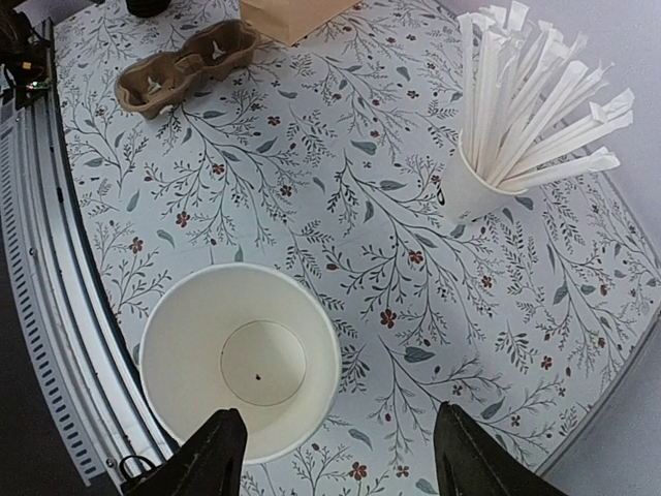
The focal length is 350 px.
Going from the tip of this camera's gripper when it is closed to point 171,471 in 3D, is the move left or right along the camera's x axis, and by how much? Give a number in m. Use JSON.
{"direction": "left", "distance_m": 0.036}

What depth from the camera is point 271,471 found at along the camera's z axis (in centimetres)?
29.5

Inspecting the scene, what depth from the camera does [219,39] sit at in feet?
1.47

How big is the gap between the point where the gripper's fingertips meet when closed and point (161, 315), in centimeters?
9.4

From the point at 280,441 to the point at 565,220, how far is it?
1.515 ft

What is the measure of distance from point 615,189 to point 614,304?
0.20 m

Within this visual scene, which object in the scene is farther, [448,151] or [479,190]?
[448,151]

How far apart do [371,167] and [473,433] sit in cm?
37.0

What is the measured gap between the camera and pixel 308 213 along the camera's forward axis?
389mm

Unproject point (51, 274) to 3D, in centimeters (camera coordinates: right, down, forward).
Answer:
(-34.5, 3.5, 33.6)

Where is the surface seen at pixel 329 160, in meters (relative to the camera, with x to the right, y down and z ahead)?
(-0.003, -0.101, 0.414)

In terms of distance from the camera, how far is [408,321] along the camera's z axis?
0.36 metres

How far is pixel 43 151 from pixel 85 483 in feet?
1.49

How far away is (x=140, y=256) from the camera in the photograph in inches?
14.00

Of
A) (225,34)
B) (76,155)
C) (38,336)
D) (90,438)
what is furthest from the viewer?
(225,34)

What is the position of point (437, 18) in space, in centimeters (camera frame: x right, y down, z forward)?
(19.6, -42.4, 54.4)

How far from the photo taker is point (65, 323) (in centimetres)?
32.0

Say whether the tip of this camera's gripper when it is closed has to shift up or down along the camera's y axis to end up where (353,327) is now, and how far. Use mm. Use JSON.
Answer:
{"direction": "down", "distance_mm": 30}

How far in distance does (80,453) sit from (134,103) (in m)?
0.43

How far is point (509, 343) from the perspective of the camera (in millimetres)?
357

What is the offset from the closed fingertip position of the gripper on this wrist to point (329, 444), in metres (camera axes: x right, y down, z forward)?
(-0.004, 0.144, 0.216)

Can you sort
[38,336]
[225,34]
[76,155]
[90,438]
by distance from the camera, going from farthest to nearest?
[225,34] → [76,155] → [38,336] → [90,438]

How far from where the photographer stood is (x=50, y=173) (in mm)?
380

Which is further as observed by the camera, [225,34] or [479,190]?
[225,34]

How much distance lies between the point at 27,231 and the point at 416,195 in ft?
1.68

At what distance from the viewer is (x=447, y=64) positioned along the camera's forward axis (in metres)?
0.50

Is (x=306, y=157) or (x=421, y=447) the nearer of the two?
(x=421, y=447)
